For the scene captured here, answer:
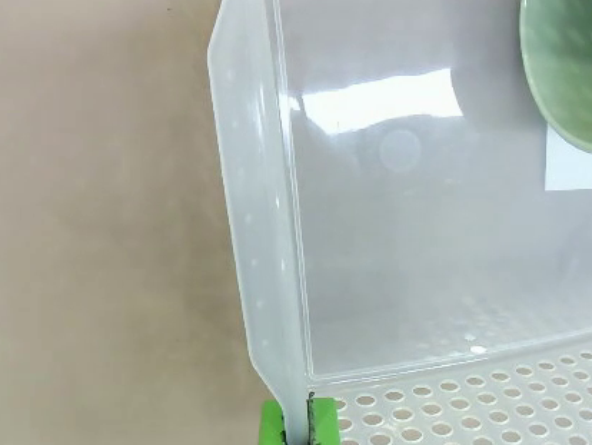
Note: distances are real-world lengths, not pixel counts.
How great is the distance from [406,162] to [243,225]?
98 millimetres

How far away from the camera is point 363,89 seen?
0.174 m

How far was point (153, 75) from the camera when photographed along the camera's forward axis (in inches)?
6.51

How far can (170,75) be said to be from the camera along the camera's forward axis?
16.6 centimetres

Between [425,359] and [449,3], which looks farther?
[425,359]

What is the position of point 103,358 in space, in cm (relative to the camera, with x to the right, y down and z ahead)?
(-7.6, 5.3, 19.1)

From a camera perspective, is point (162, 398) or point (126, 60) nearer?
point (126, 60)

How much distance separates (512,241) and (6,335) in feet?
0.684

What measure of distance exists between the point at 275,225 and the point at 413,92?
3.81 inches

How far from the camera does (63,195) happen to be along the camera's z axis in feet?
0.565

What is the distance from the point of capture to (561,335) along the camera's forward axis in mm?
214

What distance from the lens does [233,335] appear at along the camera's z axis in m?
0.194

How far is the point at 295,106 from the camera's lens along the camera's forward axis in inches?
6.83

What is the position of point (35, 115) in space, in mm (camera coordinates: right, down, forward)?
(-90, -39, 163)

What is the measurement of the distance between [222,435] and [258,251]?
13.4cm

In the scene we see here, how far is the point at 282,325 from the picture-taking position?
112 mm

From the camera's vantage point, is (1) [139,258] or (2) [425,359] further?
(2) [425,359]
